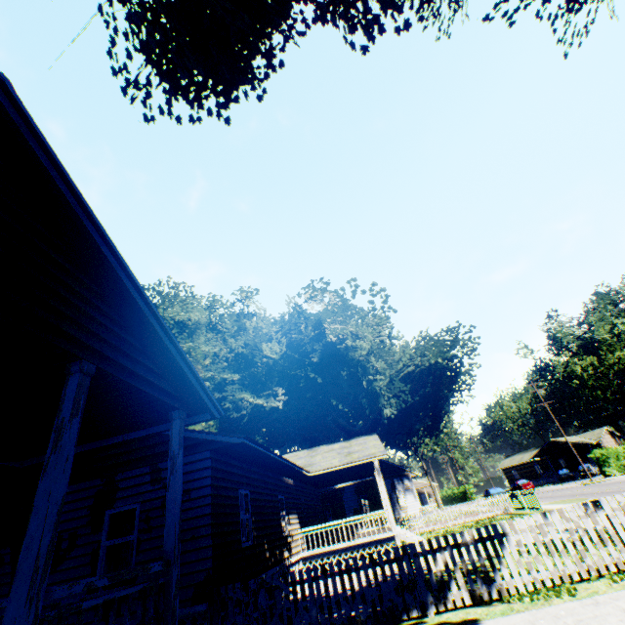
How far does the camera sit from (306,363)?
27.3 metres

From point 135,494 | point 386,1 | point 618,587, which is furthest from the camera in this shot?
point 135,494

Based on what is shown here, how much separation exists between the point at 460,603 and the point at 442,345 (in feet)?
64.0

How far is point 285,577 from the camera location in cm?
746

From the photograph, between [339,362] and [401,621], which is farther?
[339,362]

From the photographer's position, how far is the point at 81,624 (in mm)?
3387

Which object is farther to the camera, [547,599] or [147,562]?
[147,562]

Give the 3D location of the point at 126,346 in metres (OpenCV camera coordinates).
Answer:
(-3.10, 0.56, 5.21)

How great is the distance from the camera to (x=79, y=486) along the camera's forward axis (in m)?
9.38

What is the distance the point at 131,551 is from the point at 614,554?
68.6 feet

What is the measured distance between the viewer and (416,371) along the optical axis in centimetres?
2589

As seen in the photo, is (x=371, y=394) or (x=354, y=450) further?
(x=371, y=394)

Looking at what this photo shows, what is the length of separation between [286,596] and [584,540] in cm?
679

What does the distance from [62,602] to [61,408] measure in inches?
145

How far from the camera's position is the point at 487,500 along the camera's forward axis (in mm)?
24422

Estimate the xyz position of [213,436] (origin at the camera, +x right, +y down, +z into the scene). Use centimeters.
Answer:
(-284, 354, 895)

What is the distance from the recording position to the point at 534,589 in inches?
268

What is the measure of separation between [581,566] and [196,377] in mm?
9058

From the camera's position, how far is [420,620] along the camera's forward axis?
6613 mm

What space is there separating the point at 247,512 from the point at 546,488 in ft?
165

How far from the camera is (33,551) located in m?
3.10

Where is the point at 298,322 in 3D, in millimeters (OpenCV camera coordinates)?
(-1328, 962, 29312)

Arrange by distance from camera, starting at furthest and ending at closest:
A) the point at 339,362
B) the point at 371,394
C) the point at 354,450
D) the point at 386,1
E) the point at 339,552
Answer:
1. the point at 339,362
2. the point at 371,394
3. the point at 354,450
4. the point at 339,552
5. the point at 386,1
